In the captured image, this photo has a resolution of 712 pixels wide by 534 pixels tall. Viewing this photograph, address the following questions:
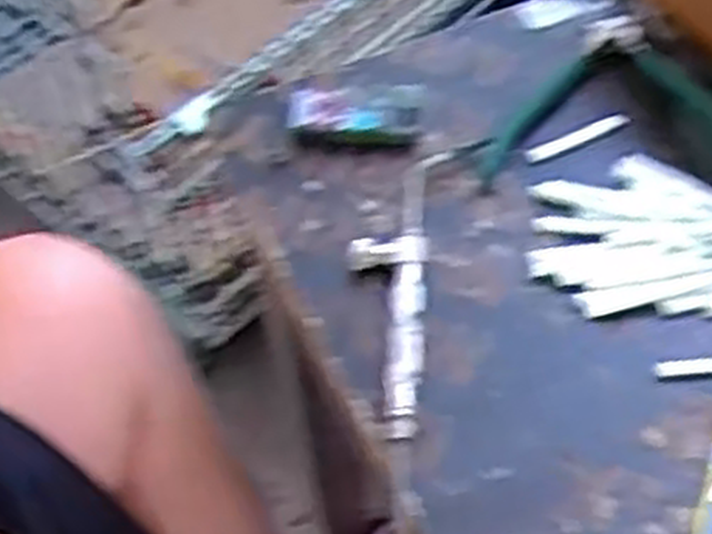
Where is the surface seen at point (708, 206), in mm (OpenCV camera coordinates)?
(165, -28, 528)

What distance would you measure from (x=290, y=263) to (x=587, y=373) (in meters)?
0.15

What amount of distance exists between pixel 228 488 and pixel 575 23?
1.065ft

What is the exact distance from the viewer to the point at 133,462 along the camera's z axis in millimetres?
566

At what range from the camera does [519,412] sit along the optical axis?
48.6 cm

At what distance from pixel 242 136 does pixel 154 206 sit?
15.44 inches

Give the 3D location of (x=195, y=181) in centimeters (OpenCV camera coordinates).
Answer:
(-12.9, -6.9, 91.1)

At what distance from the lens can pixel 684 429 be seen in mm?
475

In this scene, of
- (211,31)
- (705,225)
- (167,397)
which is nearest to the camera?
(705,225)

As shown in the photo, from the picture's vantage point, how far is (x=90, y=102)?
1006 mm

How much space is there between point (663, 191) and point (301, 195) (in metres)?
0.18

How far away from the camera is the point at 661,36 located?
2.016 feet

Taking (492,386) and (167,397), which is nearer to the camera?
(492,386)

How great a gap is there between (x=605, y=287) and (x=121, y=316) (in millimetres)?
232

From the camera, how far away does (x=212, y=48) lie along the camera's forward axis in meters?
1.45

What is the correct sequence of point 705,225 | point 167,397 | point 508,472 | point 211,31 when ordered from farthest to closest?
point 211,31
point 167,397
point 705,225
point 508,472

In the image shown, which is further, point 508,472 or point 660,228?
point 660,228

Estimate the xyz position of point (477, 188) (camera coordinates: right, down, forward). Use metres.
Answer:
(0.061, -0.040, 0.567)

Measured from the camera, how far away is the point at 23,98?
1115 millimetres

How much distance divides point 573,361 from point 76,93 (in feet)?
2.14

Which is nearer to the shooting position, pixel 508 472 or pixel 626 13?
pixel 508 472

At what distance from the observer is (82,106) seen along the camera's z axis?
1.02 metres

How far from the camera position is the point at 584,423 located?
479 millimetres
